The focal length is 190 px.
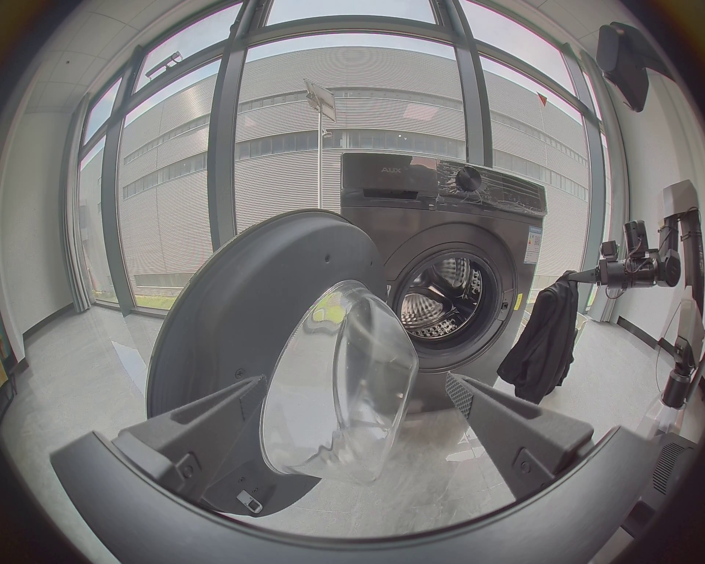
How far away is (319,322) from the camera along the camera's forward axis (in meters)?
0.188

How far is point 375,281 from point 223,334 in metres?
0.273

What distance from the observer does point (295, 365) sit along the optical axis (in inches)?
6.35

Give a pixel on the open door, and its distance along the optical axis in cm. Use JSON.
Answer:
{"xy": [250, 293], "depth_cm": 11.8}

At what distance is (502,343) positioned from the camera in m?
0.529

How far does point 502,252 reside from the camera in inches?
17.19

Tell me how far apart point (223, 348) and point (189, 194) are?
1479mm

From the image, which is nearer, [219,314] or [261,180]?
[219,314]

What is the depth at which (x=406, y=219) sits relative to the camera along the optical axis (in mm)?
415

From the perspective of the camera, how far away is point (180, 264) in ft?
3.679

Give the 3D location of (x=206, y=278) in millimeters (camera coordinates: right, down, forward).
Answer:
(-91, -3, 103)

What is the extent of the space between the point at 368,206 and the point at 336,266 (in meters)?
0.250

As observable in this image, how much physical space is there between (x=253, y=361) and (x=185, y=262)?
1523 mm

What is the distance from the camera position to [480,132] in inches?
29.47

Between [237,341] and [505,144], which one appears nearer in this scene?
[237,341]

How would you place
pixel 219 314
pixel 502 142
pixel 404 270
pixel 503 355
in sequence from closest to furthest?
pixel 219 314 < pixel 404 270 < pixel 503 355 < pixel 502 142

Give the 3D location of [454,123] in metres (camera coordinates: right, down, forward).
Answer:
(0.601, -0.929, 0.826)

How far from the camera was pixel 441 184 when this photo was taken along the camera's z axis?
0.380 m
